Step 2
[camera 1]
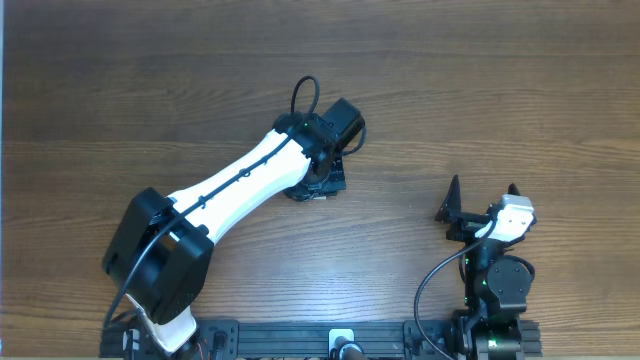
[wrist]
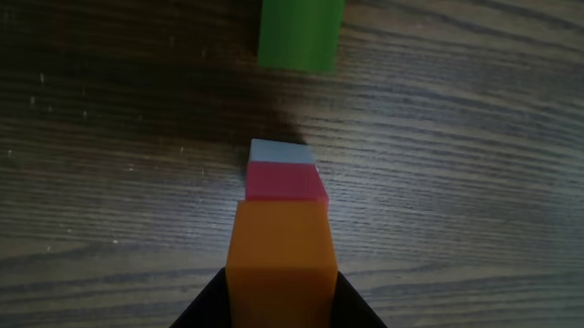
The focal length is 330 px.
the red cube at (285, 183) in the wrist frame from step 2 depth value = 112 millimeters
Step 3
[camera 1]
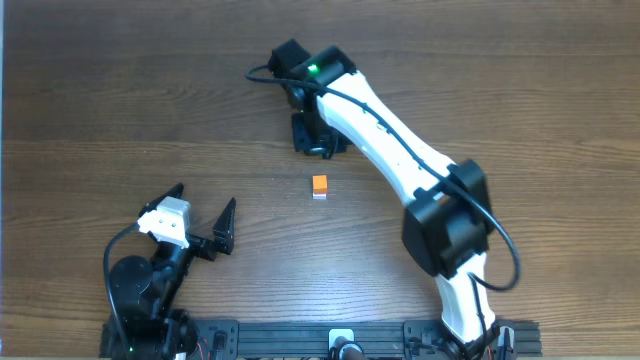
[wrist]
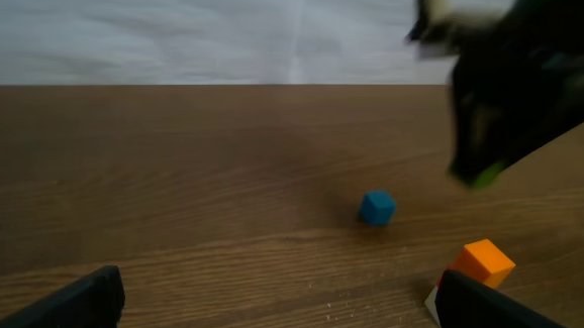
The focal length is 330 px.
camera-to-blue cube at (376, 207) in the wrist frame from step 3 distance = 358 millimeters
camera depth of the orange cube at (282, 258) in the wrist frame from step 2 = 81 millimeters
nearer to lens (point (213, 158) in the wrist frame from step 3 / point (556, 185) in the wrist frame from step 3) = point (213, 158) in the wrist frame from step 3
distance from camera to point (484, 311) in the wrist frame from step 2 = 206 millimeters
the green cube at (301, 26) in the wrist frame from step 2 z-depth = 106 millimeters
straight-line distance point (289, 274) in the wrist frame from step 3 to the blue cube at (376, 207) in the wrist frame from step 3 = 123 millimeters
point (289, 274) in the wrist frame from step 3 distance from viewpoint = 298 millimeters
